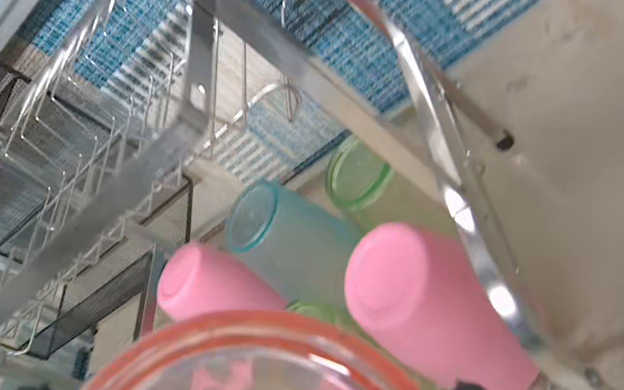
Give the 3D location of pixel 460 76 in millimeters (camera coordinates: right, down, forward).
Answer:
(150, -119, 580)

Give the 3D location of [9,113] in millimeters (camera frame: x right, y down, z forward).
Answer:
(-268, -67, 448)

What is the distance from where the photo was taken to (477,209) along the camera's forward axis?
0.303m

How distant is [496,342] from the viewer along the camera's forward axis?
320 mm

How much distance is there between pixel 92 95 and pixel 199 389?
0.628 m

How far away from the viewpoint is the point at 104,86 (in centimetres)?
63.2

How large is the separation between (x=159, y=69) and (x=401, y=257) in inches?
16.50

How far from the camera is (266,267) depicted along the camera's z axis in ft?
1.365

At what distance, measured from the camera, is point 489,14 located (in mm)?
589

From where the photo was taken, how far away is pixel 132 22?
57.1 centimetres

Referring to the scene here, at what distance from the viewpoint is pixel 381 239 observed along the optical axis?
0.327 m

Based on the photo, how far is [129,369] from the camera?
82 millimetres

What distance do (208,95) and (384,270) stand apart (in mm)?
173

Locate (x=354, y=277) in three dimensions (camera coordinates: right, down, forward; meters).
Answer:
(0.022, 0.042, 0.331)

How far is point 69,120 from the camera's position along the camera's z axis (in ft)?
2.099

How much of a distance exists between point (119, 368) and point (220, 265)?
398 mm

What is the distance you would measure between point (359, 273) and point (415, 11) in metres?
0.350

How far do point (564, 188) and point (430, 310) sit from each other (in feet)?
0.683
